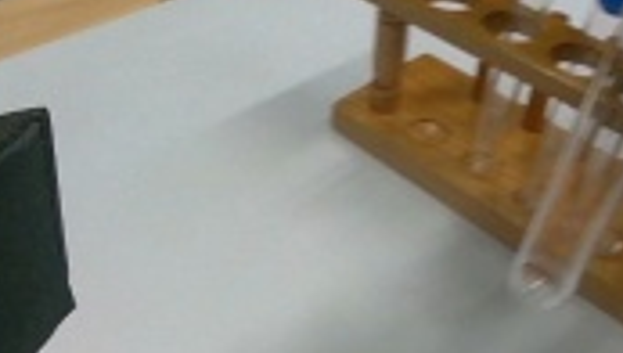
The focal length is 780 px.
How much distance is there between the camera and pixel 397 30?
0.328 meters

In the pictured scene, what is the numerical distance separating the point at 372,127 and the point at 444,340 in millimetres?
106

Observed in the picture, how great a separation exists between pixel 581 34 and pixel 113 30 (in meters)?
0.262

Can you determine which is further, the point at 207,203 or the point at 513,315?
the point at 207,203

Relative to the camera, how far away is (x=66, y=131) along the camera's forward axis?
37.0cm

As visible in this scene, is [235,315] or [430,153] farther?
[430,153]

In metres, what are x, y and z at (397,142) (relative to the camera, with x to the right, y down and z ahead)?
(0.038, -0.015, 0.344)

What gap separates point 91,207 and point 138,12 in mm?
157

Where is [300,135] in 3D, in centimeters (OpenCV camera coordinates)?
(-0.5, -2.0, 37.0)

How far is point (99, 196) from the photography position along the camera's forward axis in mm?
338

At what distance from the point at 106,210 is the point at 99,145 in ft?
0.142

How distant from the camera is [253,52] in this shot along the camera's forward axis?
42.1cm

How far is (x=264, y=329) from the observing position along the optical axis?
0.289 m

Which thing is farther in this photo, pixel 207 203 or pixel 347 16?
pixel 347 16

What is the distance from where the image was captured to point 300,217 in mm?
329

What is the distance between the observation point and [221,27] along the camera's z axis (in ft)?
1.441

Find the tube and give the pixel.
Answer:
(599,156)

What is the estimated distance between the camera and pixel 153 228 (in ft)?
1.064
